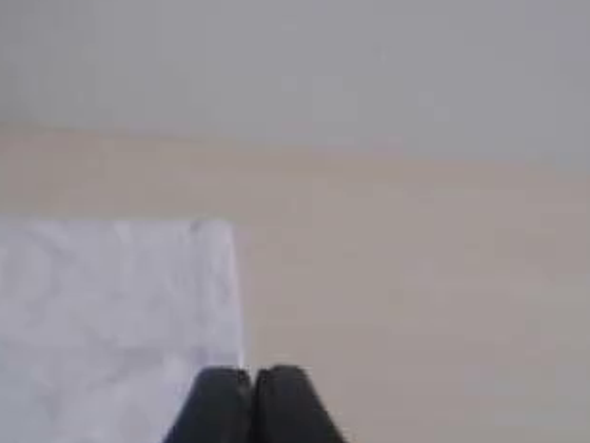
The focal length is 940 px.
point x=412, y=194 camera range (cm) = 65.0
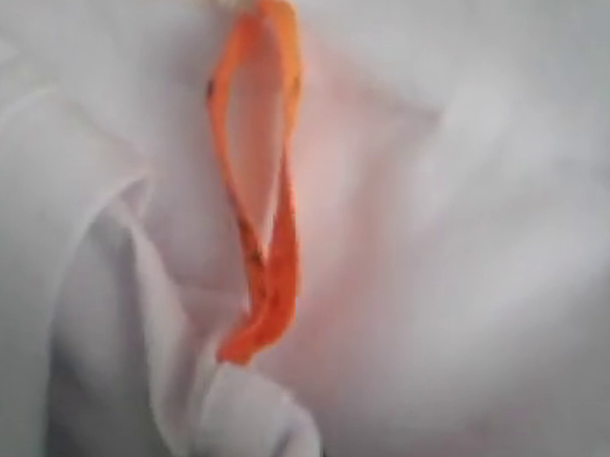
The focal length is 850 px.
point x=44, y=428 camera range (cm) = 14.7
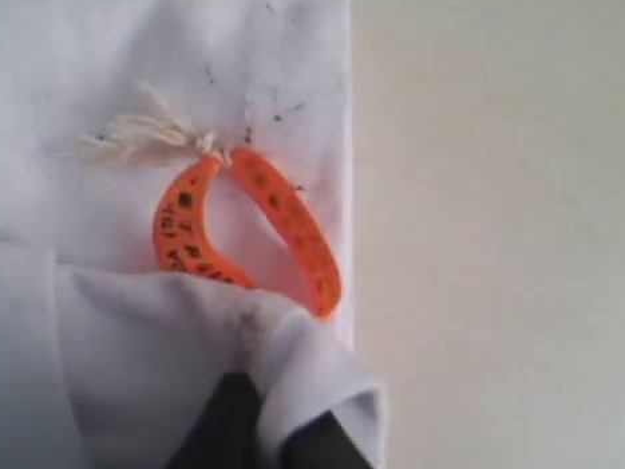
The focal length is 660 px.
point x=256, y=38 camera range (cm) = 13.9
